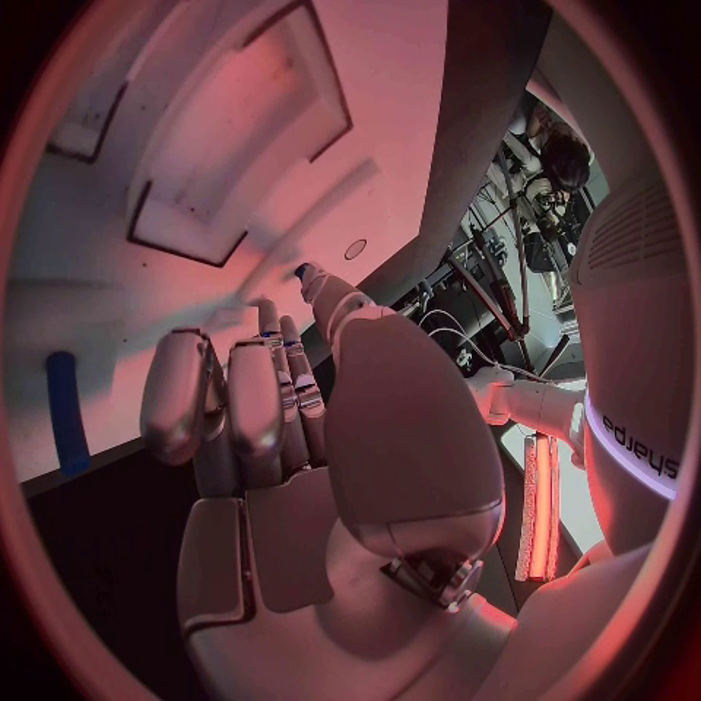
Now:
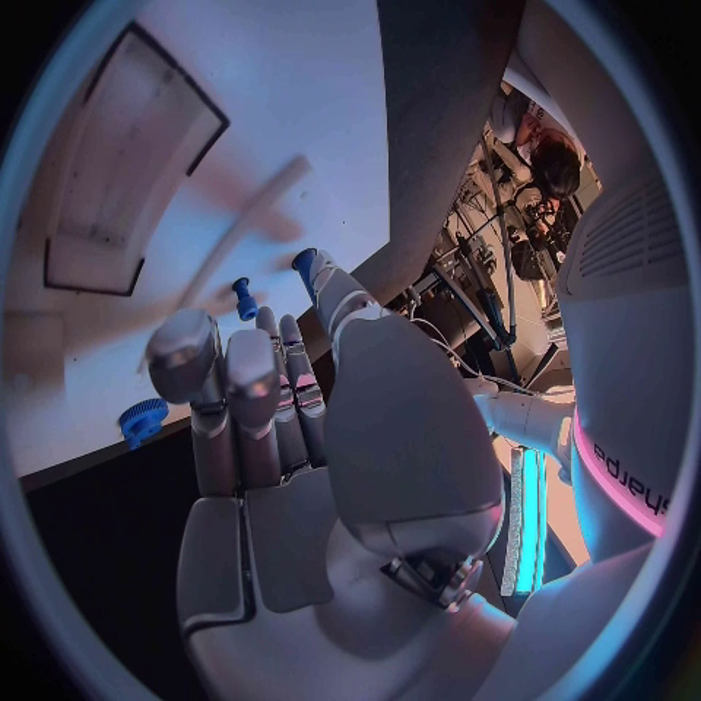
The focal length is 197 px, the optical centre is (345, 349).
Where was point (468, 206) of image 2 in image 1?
[478, 197]
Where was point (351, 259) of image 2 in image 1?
[386, 252]
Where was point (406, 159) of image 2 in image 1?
[442, 163]
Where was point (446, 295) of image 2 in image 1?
[458, 287]
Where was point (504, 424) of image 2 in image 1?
[519, 410]
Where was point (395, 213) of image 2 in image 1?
[426, 209]
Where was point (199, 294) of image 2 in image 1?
[264, 277]
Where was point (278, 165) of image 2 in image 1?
[354, 164]
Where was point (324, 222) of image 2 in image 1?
[375, 216]
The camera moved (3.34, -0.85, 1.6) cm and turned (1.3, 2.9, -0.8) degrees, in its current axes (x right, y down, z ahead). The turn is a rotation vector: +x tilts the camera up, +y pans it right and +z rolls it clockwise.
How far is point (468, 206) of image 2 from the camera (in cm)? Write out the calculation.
Same point in image 1: (478, 197)
Lens distortion: too large to triangulate
Estimated depth: about 209.3 cm
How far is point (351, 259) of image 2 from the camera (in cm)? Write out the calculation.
Same point in image 1: (386, 252)
Lens distortion: too large to triangulate
Estimated depth: about 20.9 cm
